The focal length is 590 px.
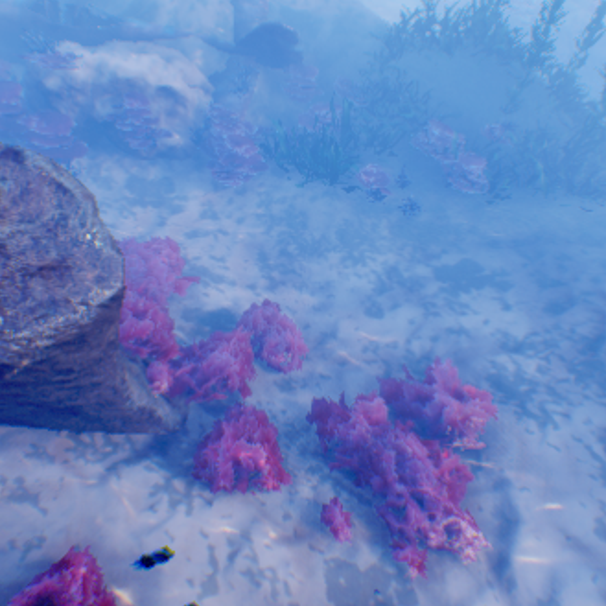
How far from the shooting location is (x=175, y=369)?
8.05m

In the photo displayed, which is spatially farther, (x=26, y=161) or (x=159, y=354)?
(x=159, y=354)

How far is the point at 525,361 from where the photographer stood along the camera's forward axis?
32.5 ft

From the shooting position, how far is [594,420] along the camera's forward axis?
8545 millimetres

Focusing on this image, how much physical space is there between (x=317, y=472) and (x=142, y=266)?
5118 mm

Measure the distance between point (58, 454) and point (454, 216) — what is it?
34.3 ft

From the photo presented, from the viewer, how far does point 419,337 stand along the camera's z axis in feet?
35.3

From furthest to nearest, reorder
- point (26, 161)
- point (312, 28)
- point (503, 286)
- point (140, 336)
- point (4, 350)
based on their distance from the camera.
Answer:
1. point (312, 28)
2. point (503, 286)
3. point (140, 336)
4. point (26, 161)
5. point (4, 350)

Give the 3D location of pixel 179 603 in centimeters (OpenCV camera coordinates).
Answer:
(-101, 241, 517)

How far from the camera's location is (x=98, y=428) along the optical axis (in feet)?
23.2

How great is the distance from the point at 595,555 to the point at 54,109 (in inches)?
547

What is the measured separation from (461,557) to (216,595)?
301cm

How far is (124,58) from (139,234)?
5.01 m

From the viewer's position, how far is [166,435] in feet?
24.3

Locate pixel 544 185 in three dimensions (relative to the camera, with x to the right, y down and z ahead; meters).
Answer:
(6.06, -3.03, 14.51)

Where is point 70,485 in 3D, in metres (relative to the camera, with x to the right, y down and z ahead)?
(-2.30, 1.75, 6.12)

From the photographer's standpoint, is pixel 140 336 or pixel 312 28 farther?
pixel 312 28

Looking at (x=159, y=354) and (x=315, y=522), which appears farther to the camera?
(x=159, y=354)

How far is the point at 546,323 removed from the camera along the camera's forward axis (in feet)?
35.1

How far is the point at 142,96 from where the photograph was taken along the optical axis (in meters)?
13.9

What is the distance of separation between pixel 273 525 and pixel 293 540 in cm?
26

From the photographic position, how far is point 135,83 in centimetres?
1389

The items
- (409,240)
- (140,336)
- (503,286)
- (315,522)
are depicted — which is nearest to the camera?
(315,522)
